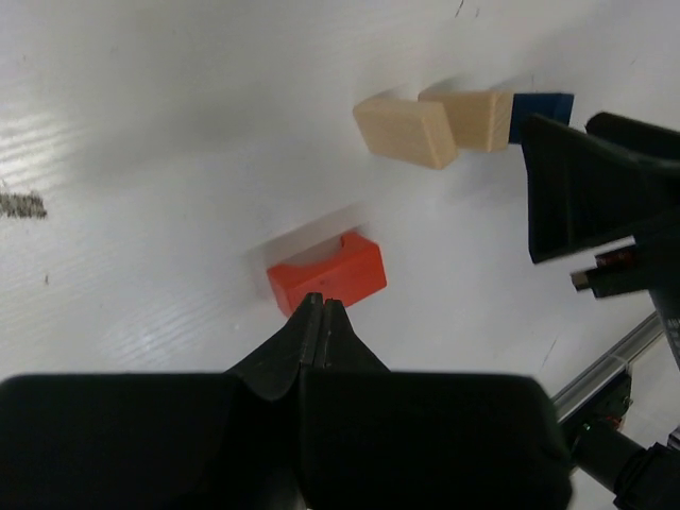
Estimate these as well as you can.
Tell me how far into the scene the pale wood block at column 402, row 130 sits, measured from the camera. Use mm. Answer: 206
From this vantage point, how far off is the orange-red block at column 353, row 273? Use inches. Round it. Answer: 9
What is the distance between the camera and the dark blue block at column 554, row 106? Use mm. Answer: 232
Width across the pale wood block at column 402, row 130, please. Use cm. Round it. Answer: 3
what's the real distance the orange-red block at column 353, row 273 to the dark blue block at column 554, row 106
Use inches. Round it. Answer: 6
